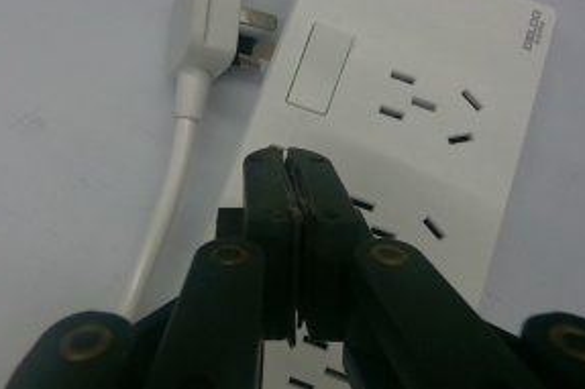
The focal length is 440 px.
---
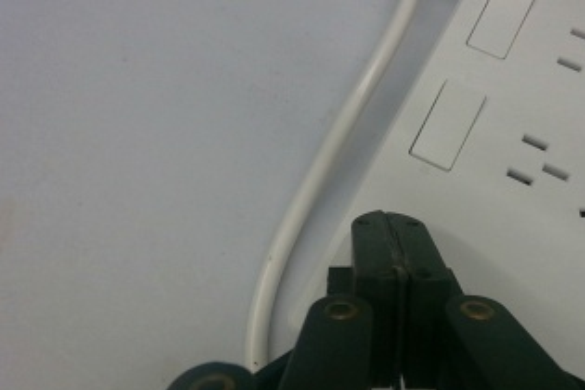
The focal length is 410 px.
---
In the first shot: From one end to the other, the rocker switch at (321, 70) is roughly 2.9 cm.
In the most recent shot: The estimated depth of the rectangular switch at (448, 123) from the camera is 12.5 cm.
